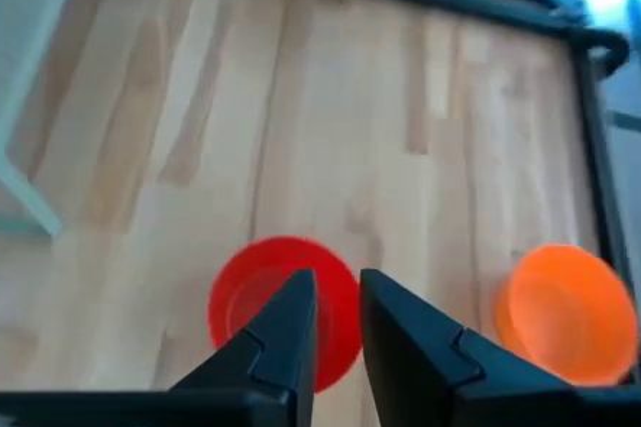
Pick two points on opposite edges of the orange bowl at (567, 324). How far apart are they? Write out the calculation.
Actual span ≈ 12.0 cm
Opposite edges: (507, 279), (638, 349)
Span in the image = √((638 − 507)² + (349 − 279)²) = 149 px
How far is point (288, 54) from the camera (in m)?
0.49
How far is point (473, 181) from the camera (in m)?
0.48
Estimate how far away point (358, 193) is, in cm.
44.9
